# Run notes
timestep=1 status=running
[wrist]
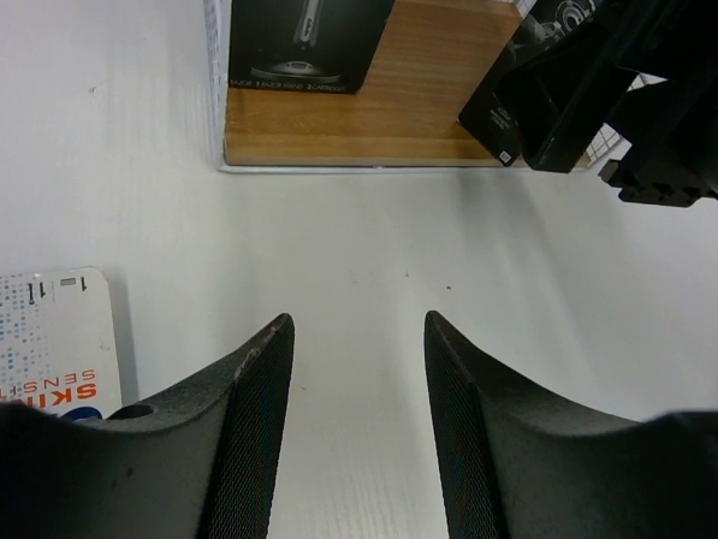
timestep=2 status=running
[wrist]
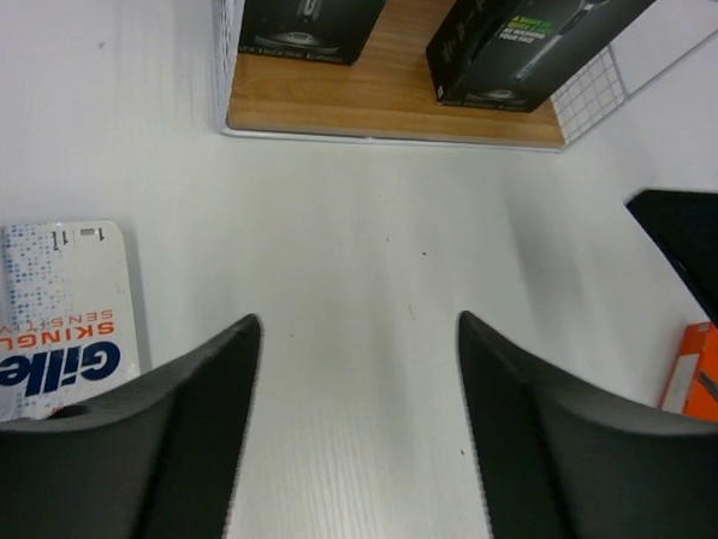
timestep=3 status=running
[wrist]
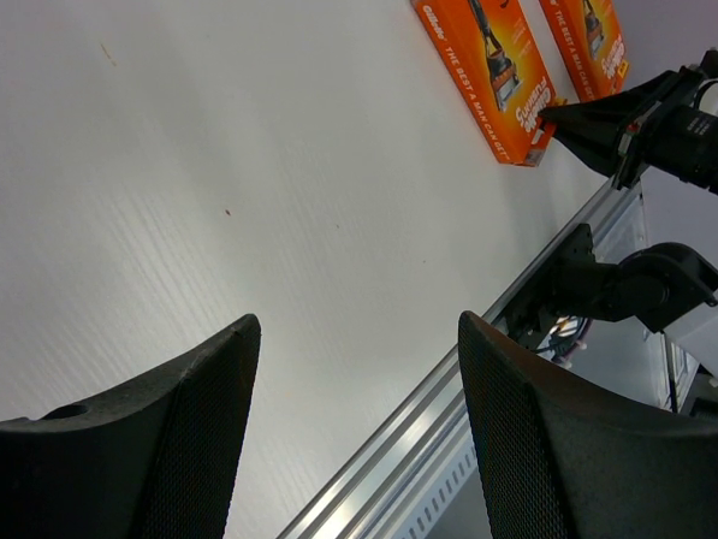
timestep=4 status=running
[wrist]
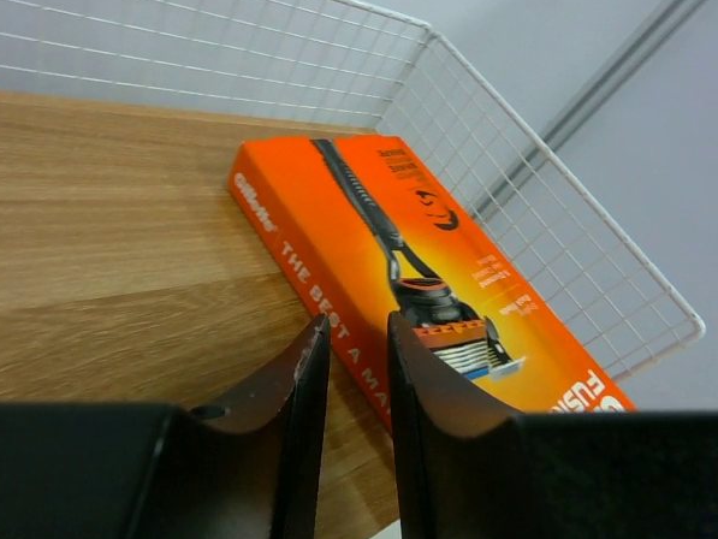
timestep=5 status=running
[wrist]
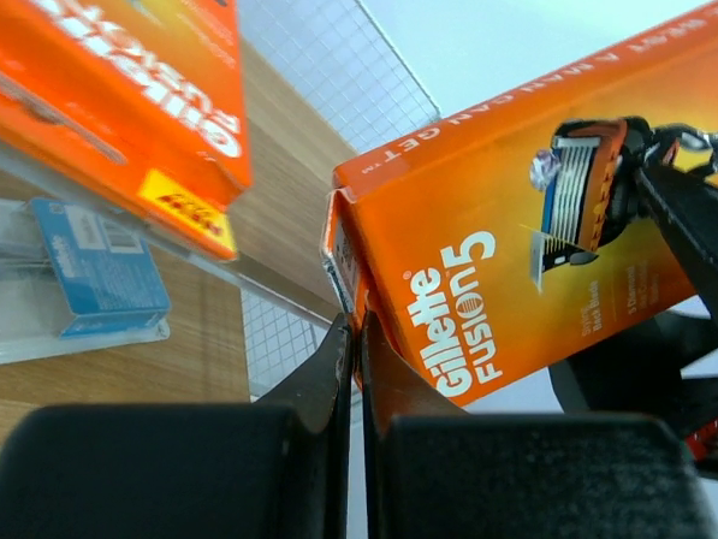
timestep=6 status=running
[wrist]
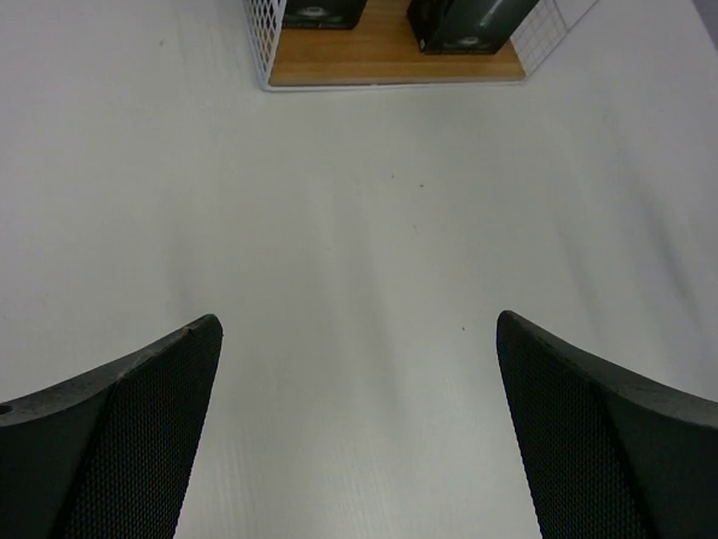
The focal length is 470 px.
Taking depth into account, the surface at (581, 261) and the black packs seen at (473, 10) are 25.9 cm apart.
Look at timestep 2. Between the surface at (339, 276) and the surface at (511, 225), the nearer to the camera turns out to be the surface at (339, 276).
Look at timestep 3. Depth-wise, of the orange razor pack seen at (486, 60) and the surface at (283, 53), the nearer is the surface at (283, 53).
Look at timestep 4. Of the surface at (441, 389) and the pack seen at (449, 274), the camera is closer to the surface at (441, 389).
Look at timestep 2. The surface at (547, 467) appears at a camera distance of 7.6 cm.
